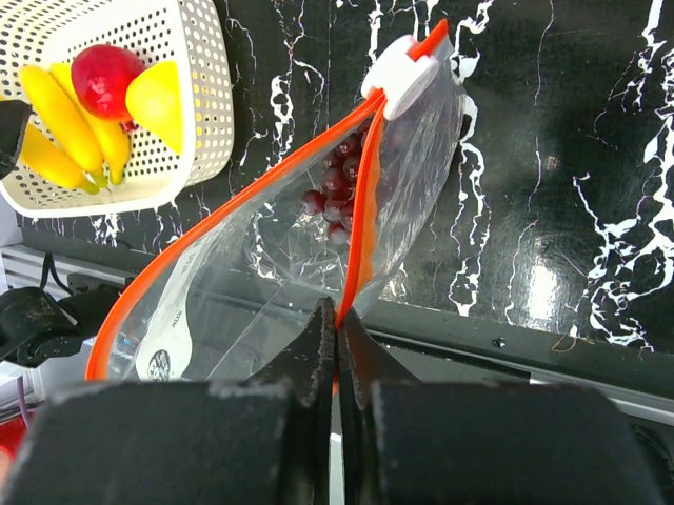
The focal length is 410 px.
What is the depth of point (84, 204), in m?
0.451
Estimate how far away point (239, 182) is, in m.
0.436
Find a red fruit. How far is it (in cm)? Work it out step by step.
Position in the image: (103, 71)
Endpoints: (96, 114), (112, 47)
Size in pixels = √((112 - 96)² + (114 - 47)²) = 69 px
Real size ≈ 6.9 cm
Depth = focal length × real size / size in pixels = 410 × 6.9 / 69 = 41.0 cm
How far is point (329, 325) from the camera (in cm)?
11.8
